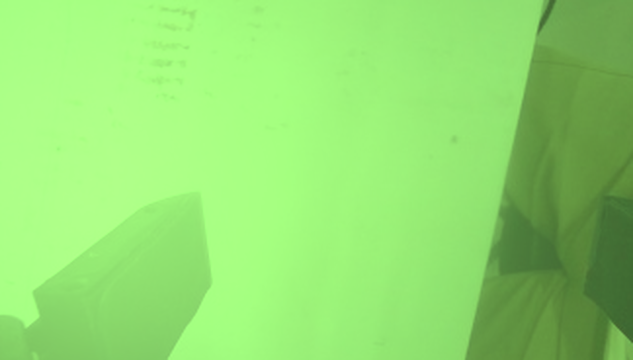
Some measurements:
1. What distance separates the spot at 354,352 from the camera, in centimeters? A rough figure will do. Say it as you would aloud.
Twenty-nine centimetres.
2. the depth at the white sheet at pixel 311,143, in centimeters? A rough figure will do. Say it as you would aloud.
Twenty-eight centimetres.
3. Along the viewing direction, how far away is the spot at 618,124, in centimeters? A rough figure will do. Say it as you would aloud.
Thirty-six centimetres.
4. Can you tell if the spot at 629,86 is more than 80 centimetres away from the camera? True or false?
False.
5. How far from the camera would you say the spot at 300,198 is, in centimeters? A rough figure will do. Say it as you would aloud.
Twenty-nine centimetres.
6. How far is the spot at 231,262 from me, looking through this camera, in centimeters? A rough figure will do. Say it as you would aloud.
Twenty-nine centimetres.
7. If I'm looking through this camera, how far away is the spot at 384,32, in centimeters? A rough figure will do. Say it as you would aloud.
Twenty-eight centimetres.
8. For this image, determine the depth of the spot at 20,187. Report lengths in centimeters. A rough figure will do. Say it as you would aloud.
Twenty-nine centimetres.
